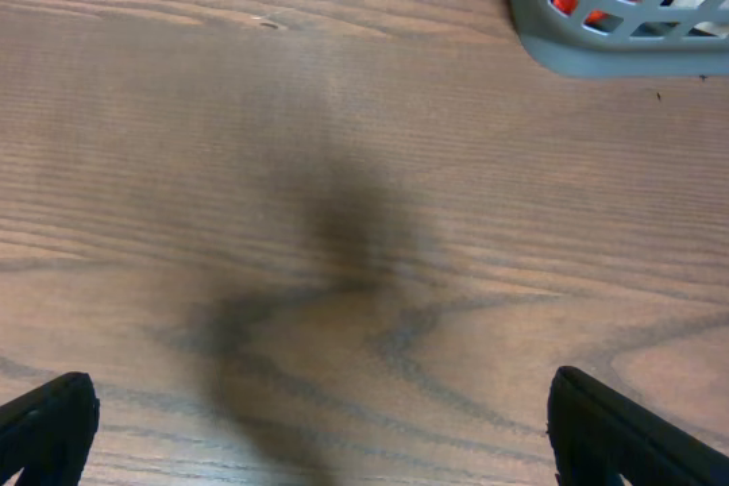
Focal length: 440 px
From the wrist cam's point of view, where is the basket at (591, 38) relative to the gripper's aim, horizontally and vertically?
right by 18.0 centimeters / up by 6.8 centimeters
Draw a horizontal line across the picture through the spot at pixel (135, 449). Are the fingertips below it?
no
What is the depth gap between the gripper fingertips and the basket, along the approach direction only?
22.9 centimeters
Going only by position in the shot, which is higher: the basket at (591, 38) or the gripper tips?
the basket at (591, 38)
